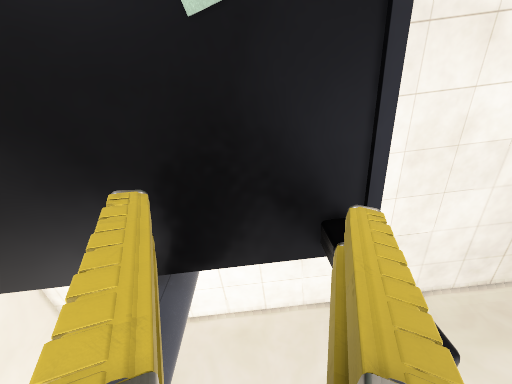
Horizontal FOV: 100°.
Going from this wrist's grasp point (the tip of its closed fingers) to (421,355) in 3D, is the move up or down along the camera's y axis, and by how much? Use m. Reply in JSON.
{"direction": "down", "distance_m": 0.021}

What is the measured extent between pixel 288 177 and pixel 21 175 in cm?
49.5

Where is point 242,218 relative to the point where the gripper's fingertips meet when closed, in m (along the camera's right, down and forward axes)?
(-0.024, 0.033, 0.313)

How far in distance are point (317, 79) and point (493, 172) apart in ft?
5.361

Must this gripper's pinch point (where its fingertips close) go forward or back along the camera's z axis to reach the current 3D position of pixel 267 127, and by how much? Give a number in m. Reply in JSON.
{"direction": "forward", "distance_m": 0.233}

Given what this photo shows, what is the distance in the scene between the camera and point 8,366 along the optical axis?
1335mm

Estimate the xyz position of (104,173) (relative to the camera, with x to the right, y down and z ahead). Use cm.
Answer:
(-28.2, -3.4, 40.3)

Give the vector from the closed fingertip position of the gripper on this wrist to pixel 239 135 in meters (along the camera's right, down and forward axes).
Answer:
(-0.025, -0.122, 0.237)

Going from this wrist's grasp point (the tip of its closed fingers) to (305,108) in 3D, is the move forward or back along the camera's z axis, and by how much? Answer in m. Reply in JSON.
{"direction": "forward", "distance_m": 0.222}

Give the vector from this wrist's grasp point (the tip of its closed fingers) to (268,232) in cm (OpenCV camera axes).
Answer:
(3.2, 6.6, 33.1)

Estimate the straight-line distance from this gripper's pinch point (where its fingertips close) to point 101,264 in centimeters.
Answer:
8.6

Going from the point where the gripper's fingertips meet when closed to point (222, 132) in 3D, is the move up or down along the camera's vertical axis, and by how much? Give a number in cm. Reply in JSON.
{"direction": "up", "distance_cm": 12.6}

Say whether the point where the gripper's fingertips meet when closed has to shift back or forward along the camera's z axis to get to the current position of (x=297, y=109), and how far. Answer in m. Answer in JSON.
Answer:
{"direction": "forward", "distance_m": 0.222}

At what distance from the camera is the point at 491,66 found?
105.1cm

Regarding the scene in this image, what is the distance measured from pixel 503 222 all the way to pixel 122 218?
2220mm

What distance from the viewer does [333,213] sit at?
461 mm

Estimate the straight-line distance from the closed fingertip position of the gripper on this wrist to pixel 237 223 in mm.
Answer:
323

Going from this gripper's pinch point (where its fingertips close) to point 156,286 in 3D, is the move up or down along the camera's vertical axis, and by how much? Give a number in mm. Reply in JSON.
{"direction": "down", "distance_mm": 24}

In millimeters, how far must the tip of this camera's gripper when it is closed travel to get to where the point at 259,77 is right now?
285

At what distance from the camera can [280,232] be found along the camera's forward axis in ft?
1.566
